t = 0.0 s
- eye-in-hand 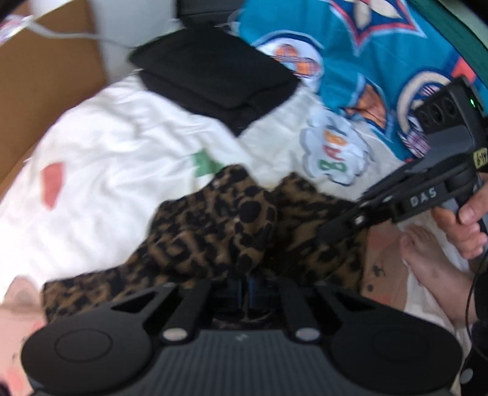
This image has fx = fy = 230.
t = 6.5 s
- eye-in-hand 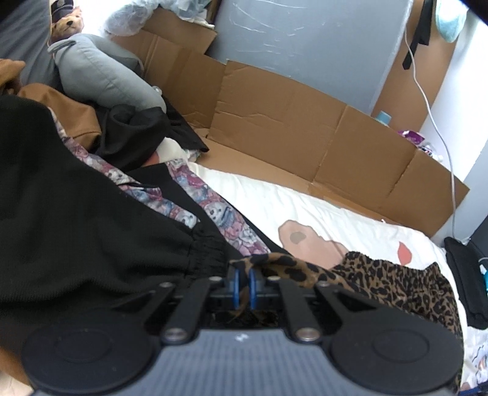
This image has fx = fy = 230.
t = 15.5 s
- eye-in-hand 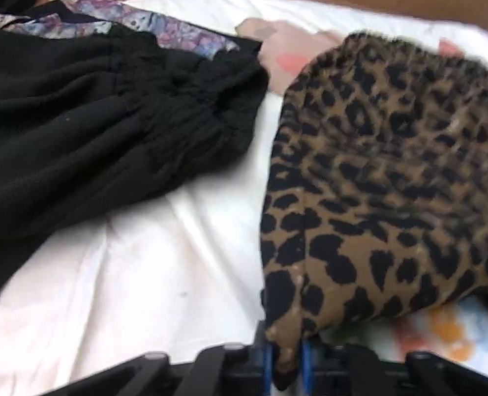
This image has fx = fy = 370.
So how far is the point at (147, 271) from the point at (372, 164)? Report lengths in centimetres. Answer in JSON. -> {"value_cm": 14.7}
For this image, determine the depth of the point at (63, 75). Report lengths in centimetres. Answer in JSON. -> {"value_cm": 22.9}
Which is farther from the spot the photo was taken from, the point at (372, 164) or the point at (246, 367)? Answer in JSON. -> {"value": "point at (372, 164)"}
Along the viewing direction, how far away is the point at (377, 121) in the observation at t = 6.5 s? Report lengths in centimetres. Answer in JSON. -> {"value_cm": 40.9}
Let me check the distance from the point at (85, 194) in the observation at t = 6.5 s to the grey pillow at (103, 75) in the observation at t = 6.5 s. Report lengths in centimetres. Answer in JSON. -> {"value_cm": 19.0}
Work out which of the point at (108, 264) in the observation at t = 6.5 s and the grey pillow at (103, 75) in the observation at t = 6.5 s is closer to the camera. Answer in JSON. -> {"value": "point at (108, 264) in the observation at t = 6.5 s"}
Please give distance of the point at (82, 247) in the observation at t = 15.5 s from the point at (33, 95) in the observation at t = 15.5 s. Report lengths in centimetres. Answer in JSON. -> {"value_cm": 12.4}
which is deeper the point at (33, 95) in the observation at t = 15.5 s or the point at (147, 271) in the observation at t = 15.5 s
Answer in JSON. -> {"value": "point at (33, 95) in the observation at t = 15.5 s"}
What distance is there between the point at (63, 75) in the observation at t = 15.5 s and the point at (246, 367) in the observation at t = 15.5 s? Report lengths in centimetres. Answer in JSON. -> {"value_cm": 23.4}
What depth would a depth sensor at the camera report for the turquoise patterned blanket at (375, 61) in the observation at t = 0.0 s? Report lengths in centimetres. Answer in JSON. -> {"value_cm": 27.3}
